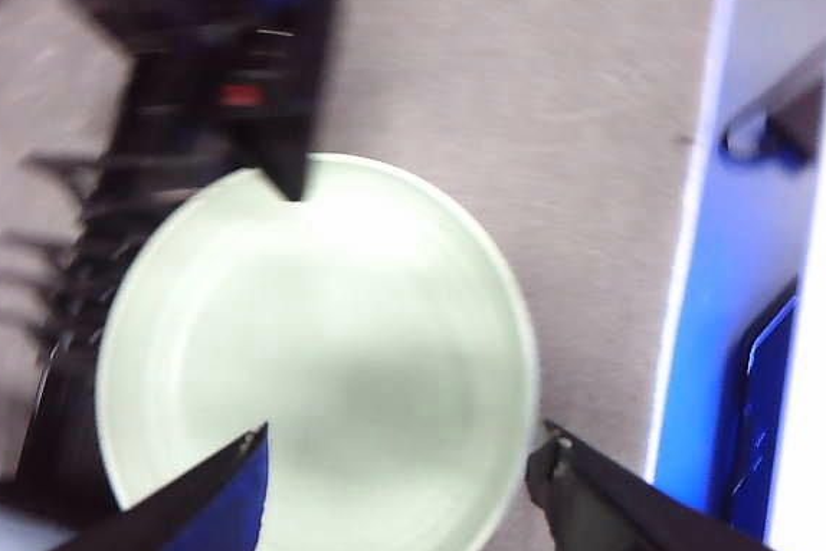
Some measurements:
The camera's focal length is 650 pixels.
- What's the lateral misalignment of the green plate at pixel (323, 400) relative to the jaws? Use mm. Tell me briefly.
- Roughly 39 mm to the left.
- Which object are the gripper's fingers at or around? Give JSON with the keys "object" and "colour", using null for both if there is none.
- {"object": "plate", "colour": "pale green"}
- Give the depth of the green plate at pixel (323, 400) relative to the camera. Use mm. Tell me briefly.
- It's 304 mm away.
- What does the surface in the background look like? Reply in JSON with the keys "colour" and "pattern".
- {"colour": "greyish brown", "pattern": "mostly plain"}
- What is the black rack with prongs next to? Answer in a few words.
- a pale green plate
